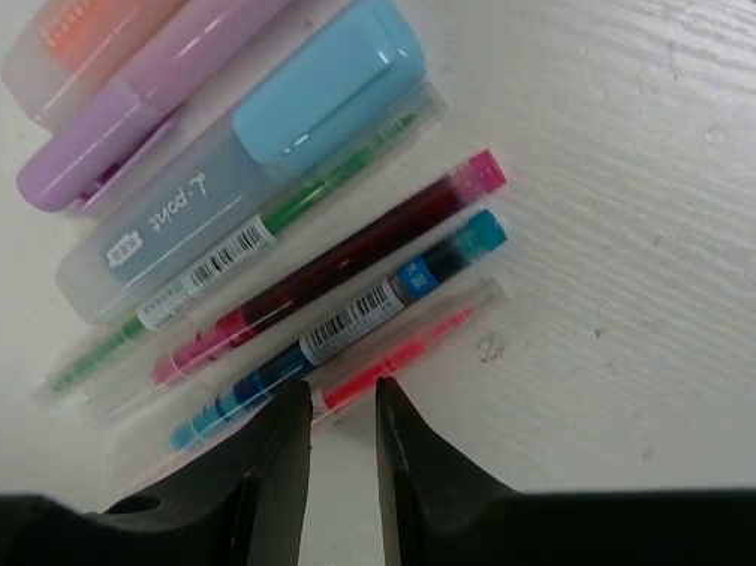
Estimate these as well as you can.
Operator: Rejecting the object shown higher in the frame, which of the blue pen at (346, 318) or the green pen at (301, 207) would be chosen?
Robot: the blue pen
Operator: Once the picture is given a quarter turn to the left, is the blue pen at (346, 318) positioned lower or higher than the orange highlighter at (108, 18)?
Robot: higher
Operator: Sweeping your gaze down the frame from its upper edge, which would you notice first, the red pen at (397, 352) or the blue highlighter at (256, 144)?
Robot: the blue highlighter
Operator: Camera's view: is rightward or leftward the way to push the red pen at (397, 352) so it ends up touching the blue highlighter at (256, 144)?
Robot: leftward
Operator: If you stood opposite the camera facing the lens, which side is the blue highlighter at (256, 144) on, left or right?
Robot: right
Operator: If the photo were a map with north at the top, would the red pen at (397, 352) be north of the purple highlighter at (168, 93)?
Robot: no
